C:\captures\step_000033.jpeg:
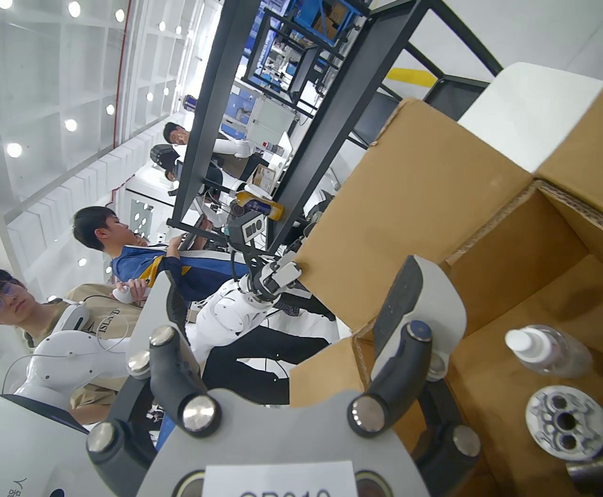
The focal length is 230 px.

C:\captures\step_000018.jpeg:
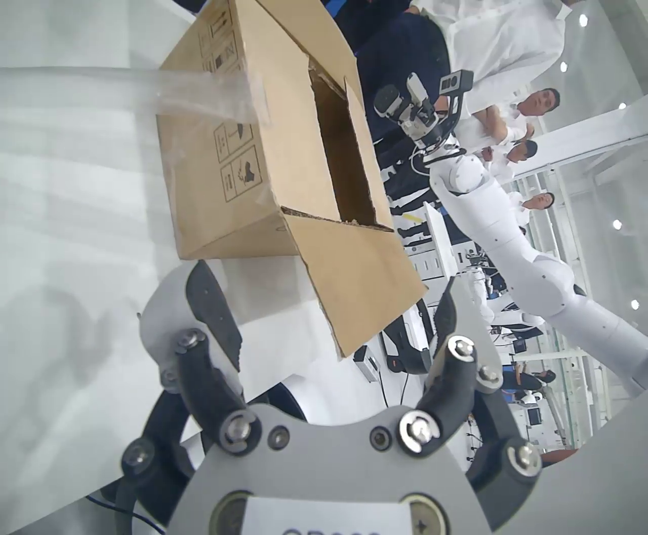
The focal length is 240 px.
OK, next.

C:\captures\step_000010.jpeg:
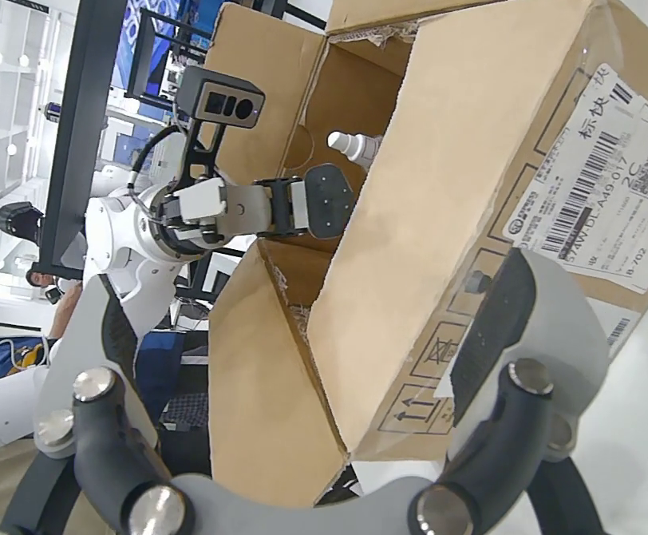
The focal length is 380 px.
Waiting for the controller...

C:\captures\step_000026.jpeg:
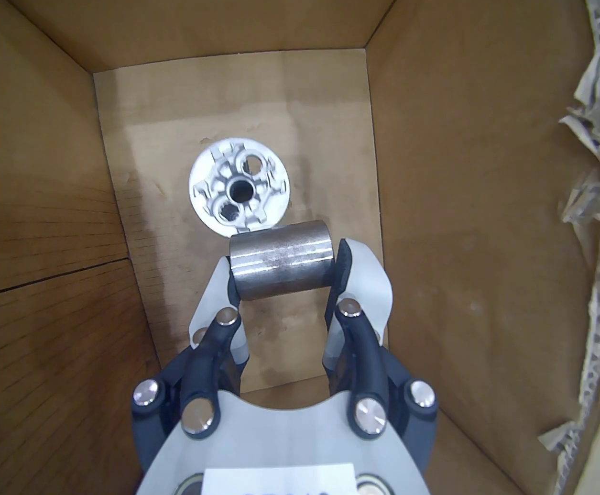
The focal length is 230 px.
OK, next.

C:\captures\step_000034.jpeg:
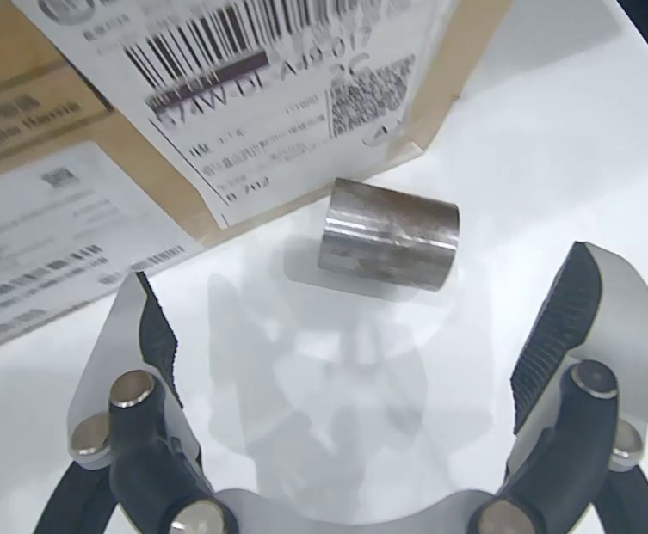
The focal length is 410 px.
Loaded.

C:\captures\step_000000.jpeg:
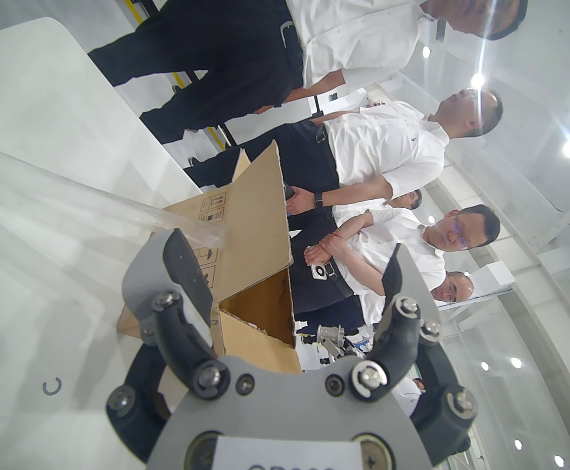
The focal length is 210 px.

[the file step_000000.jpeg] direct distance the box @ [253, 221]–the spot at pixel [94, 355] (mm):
259
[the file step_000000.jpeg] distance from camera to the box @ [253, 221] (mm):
275
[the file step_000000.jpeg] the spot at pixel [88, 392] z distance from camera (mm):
227
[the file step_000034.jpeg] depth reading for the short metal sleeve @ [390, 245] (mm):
147
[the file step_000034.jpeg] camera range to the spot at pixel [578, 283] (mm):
87
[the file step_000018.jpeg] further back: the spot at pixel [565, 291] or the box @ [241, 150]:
spot at pixel [565, 291]
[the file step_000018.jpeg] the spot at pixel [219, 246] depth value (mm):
259
